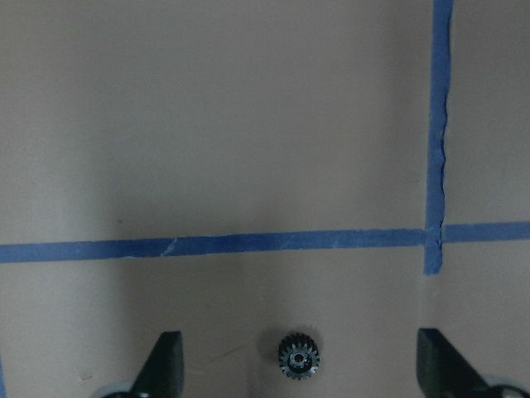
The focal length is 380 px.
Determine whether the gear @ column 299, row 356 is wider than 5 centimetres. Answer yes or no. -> No.
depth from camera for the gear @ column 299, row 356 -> ~210 millimetres.
